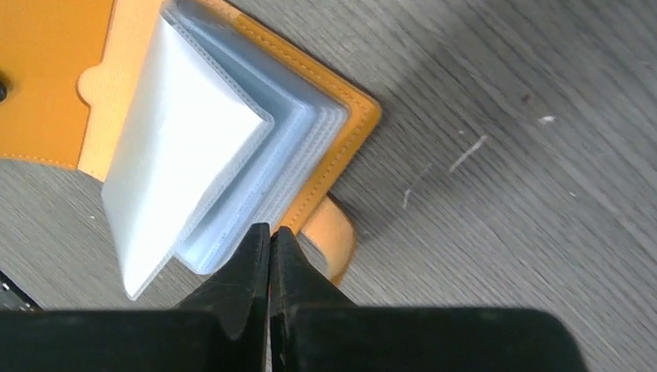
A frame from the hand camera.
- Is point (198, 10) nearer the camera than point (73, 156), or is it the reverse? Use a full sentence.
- Of point (198, 10) and point (73, 156), nearest the camera position is point (198, 10).
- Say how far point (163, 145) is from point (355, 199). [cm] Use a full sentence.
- The actual distance between point (163, 145) and point (355, 199) is close to 7.2 centimetres.
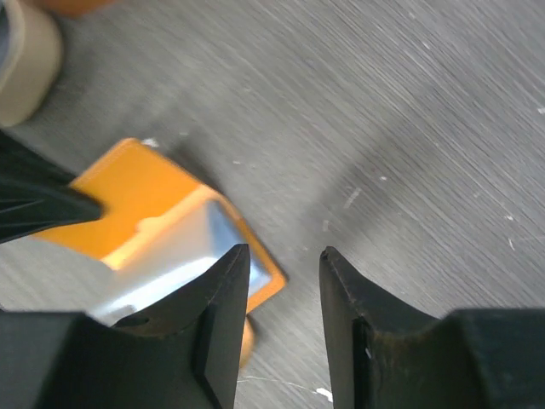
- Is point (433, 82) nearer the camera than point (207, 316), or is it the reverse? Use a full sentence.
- Of point (433, 82) and point (207, 316), nearest the camera position is point (207, 316).
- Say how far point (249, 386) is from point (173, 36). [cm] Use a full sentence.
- The actual distance between point (249, 386) and point (173, 36) is close to 26.5 centimetres.
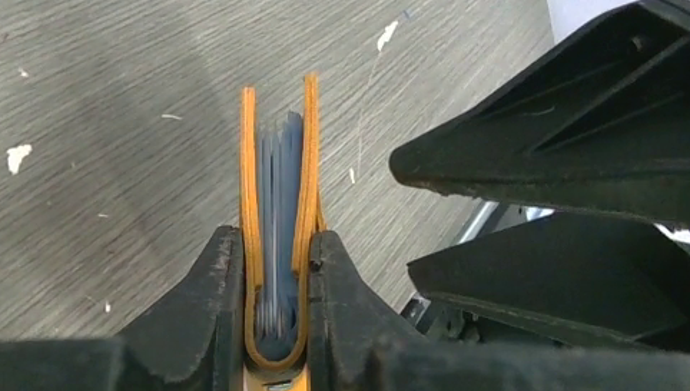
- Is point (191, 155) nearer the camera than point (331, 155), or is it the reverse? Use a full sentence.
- Of point (191, 155) and point (331, 155), nearest the camera position is point (191, 155).
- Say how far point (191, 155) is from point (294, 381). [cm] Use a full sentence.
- The actual distance between point (191, 155) and point (294, 381) is close to 13.5 centimetres.
